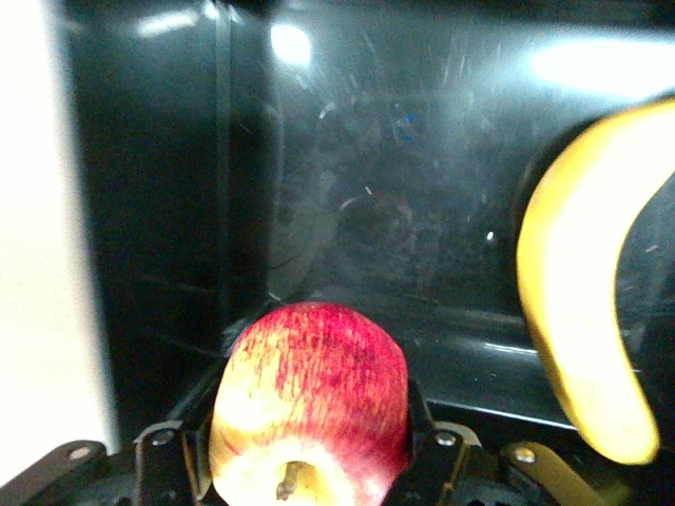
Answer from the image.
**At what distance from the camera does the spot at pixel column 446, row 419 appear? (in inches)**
9.8

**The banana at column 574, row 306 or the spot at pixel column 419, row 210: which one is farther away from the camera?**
spot at pixel column 419, row 210

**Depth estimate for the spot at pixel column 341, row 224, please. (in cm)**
22.4

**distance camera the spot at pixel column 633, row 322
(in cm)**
21.3

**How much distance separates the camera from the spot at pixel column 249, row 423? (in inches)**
4.4

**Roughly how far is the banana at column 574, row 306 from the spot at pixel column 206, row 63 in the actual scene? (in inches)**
7.9

